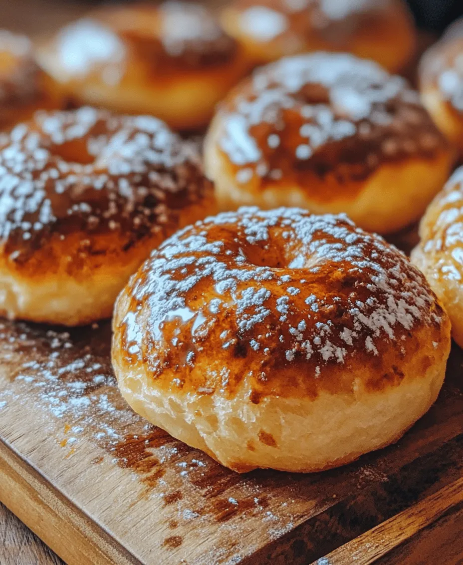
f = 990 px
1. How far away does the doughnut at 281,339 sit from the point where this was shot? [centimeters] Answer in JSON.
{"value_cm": 25.4}
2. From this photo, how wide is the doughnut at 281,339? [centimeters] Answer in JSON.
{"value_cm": 8.8}
